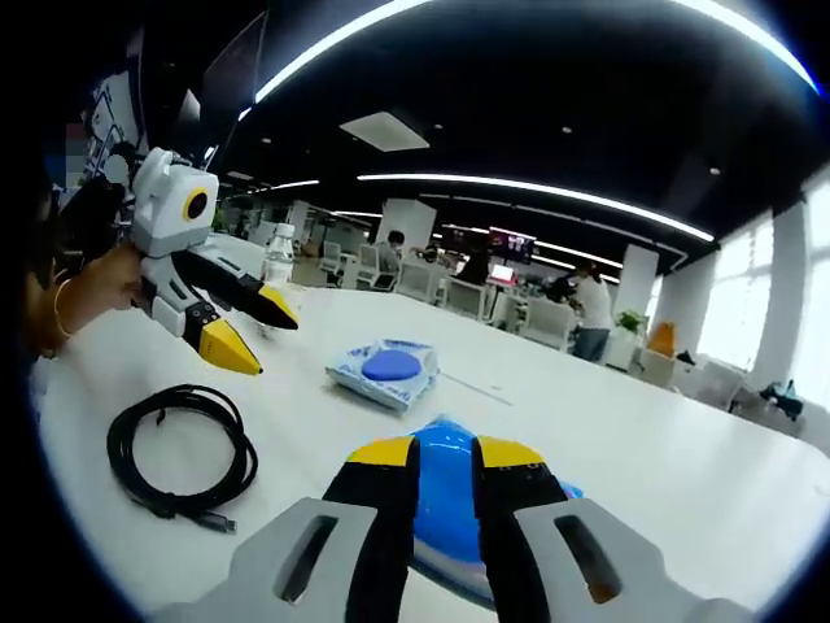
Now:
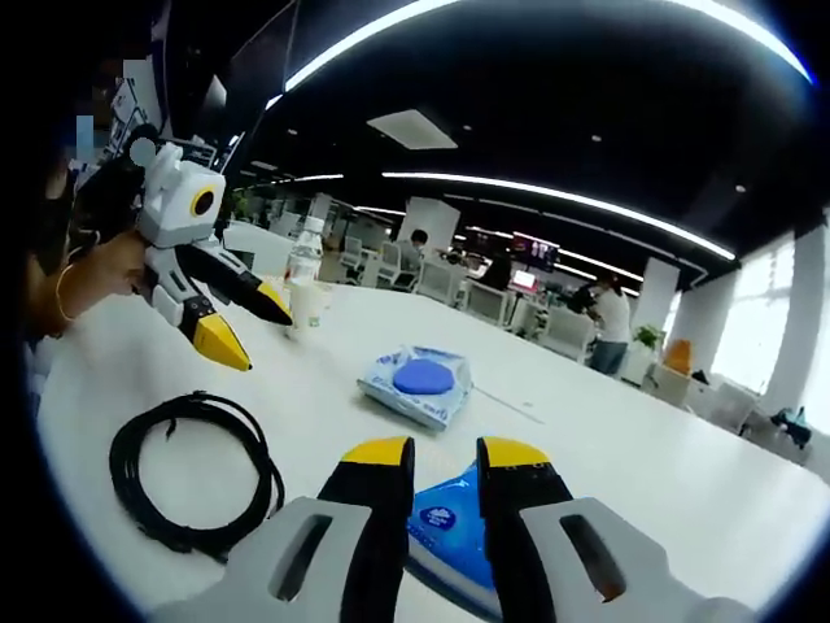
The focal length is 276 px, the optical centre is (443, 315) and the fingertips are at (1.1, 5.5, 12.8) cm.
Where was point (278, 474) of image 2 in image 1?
[252, 448]
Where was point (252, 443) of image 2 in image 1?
[231, 424]
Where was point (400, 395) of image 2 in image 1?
[365, 380]
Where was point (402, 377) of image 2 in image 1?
[371, 366]
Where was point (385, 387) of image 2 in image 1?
[351, 374]
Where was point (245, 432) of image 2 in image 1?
[226, 416]
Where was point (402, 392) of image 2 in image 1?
[369, 378]
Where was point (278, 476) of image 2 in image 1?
[252, 450]
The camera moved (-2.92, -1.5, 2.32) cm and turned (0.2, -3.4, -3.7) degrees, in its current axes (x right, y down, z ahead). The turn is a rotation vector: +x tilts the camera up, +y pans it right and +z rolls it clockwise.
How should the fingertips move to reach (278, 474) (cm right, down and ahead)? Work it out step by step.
In image 1: (252, 448)
Lens distortion: too large to triangulate
Depth: about 13.9 cm
Right of the camera: about -11.3 cm
Down from the camera: about 10.8 cm
From the fingertips = (right, down, depth) - fingertips = (-11.3, 10.8, 13.9) - (1.1, 5.5, 12.8) = (-12.4, 5.3, 1.1) cm
Is that point where the fingertips would close? no
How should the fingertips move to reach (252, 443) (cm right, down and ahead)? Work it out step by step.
In image 1: (231, 424)
Lens distortion: too large to triangulate
Depth: about 14.9 cm
Right of the camera: about -14.0 cm
Down from the camera: about 9.3 cm
From the fingertips = (right, down, depth) - fingertips = (-14.0, 9.3, 14.9) - (1.1, 5.5, 12.8) = (-15.1, 3.8, 2.1) cm
Is that point where the fingertips would close? no
